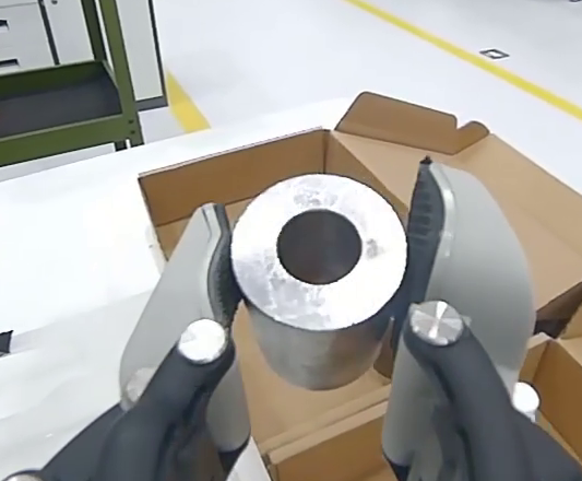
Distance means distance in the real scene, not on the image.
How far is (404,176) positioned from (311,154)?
0.119m

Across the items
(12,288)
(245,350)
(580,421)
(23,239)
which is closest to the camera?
(580,421)

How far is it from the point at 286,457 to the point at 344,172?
33.6 centimetres

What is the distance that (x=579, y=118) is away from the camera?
195.4cm

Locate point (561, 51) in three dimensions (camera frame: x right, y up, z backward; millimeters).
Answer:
(1373, 962, -2501)

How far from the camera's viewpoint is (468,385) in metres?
0.079

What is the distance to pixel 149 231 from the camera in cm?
57.3

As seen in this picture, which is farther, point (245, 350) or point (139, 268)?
point (139, 268)

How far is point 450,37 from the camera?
8.710ft

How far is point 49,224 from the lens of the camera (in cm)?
59.1

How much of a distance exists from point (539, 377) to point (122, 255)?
404mm

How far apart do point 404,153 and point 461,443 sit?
544 millimetres

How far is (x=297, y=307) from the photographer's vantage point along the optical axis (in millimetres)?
106

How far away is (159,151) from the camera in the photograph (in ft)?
2.258

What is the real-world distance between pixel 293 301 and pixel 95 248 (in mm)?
495

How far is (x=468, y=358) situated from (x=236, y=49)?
2649 mm

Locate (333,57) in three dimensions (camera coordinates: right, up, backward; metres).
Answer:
(0.182, 0.873, -2.461)

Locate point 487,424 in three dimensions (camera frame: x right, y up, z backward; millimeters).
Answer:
(28, -27, -73)

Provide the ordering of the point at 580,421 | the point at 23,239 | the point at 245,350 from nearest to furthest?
1. the point at 580,421
2. the point at 245,350
3. the point at 23,239

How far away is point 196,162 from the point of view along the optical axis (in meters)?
0.546

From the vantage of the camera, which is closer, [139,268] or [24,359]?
[24,359]

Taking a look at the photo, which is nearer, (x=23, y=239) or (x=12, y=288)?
(x=12, y=288)

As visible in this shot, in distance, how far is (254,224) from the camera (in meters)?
0.116
